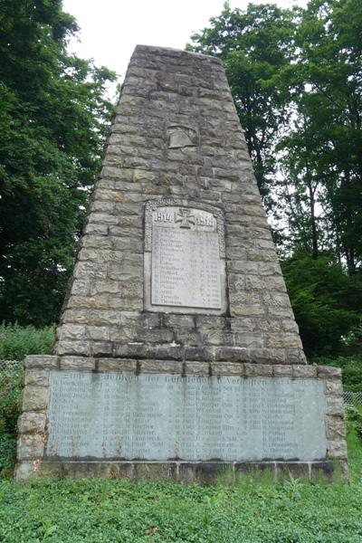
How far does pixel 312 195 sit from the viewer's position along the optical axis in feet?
69.2

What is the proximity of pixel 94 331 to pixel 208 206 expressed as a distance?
197 cm

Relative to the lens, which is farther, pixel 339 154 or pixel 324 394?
pixel 339 154

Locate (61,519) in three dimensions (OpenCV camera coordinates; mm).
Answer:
(-817, 1705, 3586)

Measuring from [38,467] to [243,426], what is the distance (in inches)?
76.4

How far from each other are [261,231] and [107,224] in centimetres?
182

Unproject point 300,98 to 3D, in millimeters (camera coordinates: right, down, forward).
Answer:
(4033, -5874, 17703)

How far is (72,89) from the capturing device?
15.1m

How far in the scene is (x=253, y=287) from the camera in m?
5.82

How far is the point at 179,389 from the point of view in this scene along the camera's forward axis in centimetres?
506

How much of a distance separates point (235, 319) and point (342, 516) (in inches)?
87.3

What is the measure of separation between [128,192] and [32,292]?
7.97 meters

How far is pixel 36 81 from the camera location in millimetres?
14062

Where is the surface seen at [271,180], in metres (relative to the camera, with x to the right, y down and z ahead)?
(3.71, -3.75, 21.52)

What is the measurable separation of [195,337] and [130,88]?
3101 mm

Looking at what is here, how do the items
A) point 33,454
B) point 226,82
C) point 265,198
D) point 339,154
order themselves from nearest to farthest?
point 33,454 < point 226,82 < point 339,154 < point 265,198

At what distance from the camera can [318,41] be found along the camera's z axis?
17.9 m

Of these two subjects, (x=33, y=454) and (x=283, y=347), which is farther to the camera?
(x=283, y=347)

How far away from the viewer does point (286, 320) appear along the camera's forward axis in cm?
579

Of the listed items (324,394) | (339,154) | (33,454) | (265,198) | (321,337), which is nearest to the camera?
(33,454)

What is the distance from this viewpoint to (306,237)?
19969 mm

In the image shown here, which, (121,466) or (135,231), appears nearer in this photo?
(121,466)

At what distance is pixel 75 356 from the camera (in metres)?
4.99
